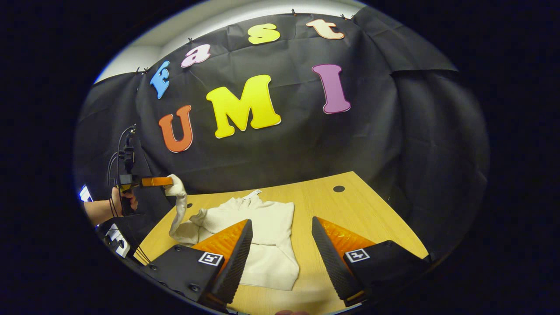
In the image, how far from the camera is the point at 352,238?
0.302ft

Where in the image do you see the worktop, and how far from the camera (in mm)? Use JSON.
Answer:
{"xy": [315, 205], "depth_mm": 532}

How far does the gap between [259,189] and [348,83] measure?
81.4 centimetres

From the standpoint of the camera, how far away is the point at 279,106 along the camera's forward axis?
63.2cm

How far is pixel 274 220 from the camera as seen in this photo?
0.466 metres

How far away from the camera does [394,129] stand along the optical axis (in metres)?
0.619

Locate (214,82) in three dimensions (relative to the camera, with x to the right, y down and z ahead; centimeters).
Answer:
(-36.6, -49.5, 59.6)

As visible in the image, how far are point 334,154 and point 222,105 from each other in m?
0.657

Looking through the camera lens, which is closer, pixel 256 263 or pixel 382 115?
pixel 256 263

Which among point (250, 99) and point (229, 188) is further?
point (229, 188)

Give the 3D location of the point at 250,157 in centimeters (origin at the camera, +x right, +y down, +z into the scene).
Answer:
(-15.8, -2.1, 73.7)

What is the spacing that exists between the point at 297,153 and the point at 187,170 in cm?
70.3

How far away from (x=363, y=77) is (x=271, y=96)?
0.528 meters

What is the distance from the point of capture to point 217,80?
592 millimetres

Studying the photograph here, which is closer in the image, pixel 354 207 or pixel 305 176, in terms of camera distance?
pixel 354 207

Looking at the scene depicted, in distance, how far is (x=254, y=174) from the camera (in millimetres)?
774

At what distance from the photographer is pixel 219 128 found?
0.682m

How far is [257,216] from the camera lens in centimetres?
50.0
